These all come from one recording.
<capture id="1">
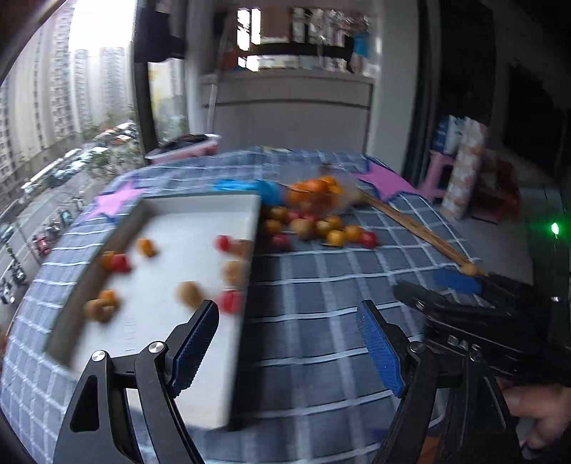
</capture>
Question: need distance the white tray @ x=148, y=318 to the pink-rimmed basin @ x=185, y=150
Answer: About 86.0 centimetres, straight-line.

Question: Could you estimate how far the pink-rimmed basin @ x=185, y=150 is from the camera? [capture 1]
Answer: 81.9 centimetres from the camera.

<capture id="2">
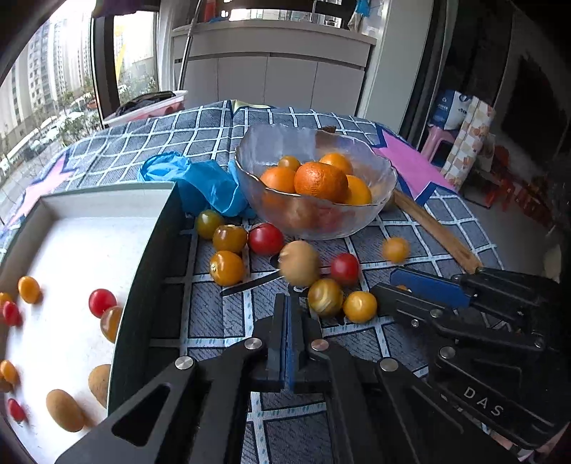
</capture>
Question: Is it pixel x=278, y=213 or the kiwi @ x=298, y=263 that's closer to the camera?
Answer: The kiwi @ x=298, y=263 is in front.

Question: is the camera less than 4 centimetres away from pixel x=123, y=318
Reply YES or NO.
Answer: NO.

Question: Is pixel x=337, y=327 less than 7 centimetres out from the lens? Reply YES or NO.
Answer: NO.

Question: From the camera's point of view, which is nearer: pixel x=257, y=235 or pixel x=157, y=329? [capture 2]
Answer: Looks like pixel x=157, y=329.

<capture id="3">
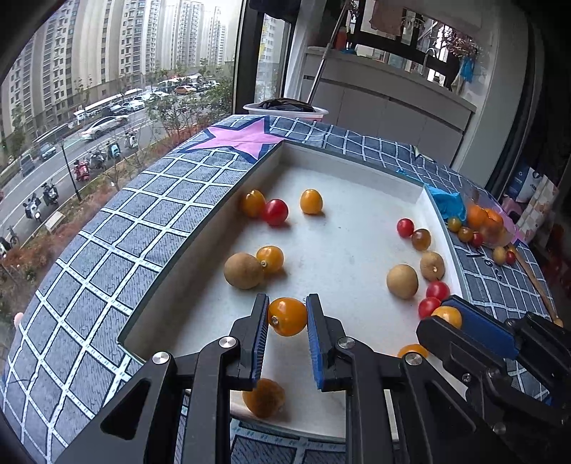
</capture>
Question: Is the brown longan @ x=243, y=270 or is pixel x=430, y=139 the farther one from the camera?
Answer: Pixel x=430, y=139, by depth.

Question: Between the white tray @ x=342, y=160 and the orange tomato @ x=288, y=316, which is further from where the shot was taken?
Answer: That's the white tray.

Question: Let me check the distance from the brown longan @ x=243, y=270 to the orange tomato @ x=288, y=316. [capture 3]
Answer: The distance is about 4.4 centimetres.

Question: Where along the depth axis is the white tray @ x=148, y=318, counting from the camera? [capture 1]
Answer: Maybe 17.8 centimetres.

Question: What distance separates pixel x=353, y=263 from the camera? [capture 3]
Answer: I'd say 17.5 centimetres.

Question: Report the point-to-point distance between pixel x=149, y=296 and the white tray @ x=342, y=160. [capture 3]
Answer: Estimated: 26.2 centimetres.

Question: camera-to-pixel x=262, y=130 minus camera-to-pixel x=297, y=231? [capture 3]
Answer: Just about 20.3 centimetres.

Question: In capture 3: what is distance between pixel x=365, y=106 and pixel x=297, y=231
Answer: I'd say 137.8 centimetres.

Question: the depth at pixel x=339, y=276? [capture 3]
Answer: The depth is 16.4 centimetres.

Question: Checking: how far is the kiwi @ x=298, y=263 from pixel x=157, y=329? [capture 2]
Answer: Just about 9.2 centimetres.

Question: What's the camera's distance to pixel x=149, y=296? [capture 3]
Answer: I'd estimate 10.1 centimetres.

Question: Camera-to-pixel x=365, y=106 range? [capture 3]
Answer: Estimated at 114.0 centimetres.

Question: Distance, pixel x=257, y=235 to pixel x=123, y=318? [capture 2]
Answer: 9.4 centimetres

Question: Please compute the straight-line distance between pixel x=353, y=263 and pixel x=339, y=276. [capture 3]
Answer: 2.1 centimetres or so.

